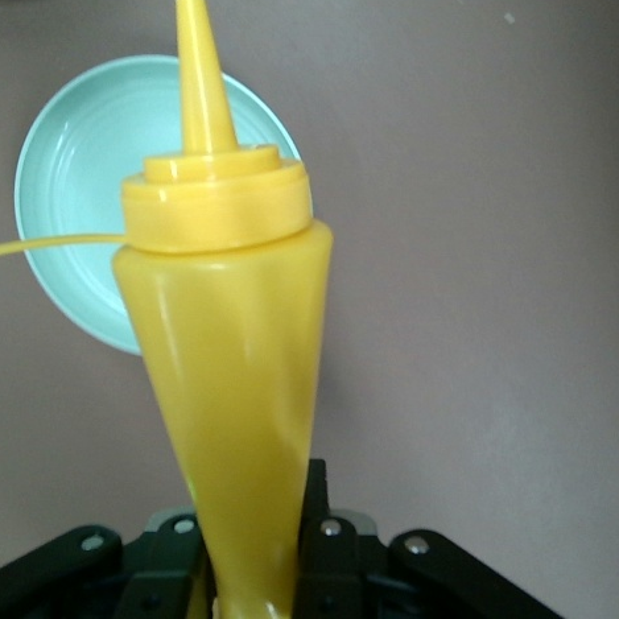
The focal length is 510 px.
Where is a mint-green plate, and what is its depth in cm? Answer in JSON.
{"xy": [114, 116], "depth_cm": 33.9}
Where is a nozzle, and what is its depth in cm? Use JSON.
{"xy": [205, 110], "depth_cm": 8.6}
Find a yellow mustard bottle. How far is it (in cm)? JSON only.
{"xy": [222, 263], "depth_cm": 8.4}
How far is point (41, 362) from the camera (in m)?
0.395
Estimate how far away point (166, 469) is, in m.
0.421
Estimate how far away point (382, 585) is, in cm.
10.6
